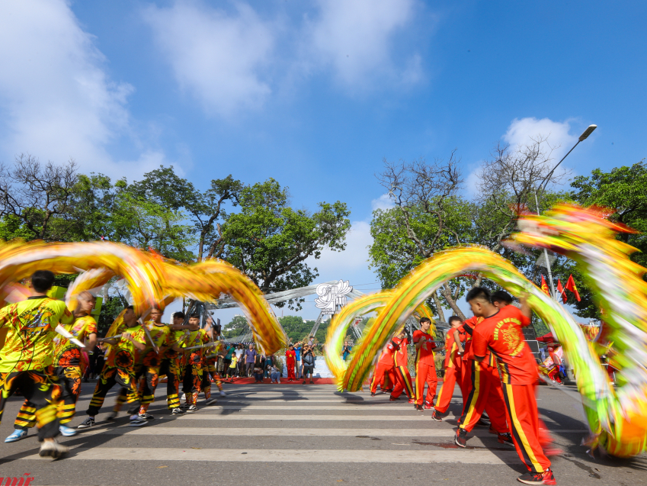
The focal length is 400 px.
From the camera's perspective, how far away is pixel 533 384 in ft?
11.1

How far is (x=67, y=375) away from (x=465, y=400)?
4.62 meters

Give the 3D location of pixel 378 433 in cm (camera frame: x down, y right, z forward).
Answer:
(226, 65, 477)

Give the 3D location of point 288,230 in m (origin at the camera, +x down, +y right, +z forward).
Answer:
(-0.80, -2.31, 26.86)

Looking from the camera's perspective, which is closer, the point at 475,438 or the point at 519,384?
the point at 519,384

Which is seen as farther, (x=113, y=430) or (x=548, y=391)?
(x=548, y=391)

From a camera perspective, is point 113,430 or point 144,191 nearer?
point 113,430

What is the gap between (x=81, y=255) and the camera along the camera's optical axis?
484 centimetres

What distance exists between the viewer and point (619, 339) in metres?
3.43

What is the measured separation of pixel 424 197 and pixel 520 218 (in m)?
14.6

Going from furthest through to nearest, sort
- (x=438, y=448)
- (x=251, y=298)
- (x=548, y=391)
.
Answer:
(x=548, y=391) → (x=251, y=298) → (x=438, y=448)

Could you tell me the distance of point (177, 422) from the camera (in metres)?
5.59

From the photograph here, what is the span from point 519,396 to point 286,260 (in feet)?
82.2

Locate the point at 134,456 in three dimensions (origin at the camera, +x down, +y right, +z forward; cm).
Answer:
(196, -173, 374)

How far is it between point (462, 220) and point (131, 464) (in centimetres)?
2237

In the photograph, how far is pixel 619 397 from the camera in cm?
330

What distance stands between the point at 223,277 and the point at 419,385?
3705 millimetres

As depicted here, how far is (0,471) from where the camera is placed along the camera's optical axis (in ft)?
10.9

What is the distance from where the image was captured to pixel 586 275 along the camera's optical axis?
3.70 metres

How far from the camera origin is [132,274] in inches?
185

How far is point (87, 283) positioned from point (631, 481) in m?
6.45

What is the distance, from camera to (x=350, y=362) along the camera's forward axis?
5124 millimetres

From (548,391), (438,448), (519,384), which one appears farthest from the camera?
(548,391)
